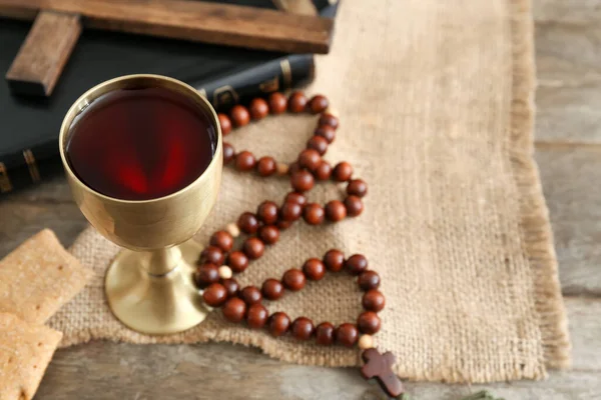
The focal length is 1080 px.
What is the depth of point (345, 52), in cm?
72.5
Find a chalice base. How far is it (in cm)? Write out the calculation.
Location: (155, 292)
Opposite edges: (105, 284), (209, 310)
Span in the image = √((209 - 105)² + (310 - 284)²) = 107 px
Real span ≈ 5.8 cm
Distance from the camera = focal length · real span / span in the image = 1080 · 5.8 / 107 = 58.5 cm
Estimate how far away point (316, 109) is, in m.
0.676
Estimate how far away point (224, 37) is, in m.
0.653
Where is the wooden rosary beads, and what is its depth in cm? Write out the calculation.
Location: (284, 218)
Opposite edges: (260, 98), (387, 392)
Span in the image = √((387 - 260)² + (392 - 98)²) = 320 px
Real span ≈ 18.1 cm
Distance from the camera = focal length · real span / span in the image = 1080 · 18.1 / 320 = 61.1 cm
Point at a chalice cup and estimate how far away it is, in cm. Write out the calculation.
Location: (151, 227)
Opposite edges: (137, 75), (161, 333)
Span in the image = √((161 - 137)² + (333 - 75)²) = 259 px
Real span ≈ 12.7 cm
Distance from the camera = focal length · real span / span in the image = 1080 · 12.7 / 259 = 53.0 cm
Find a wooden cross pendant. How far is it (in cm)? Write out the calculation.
Location: (382, 371)
Opposite edges: (366, 350), (399, 394)
Span in the image = √((399 - 366)² + (394 - 350)²) = 55 px
Real span ≈ 2.9 cm
Distance from the camera = focal length · real span / span in the image = 1080 · 2.9 / 55 = 56.9 cm
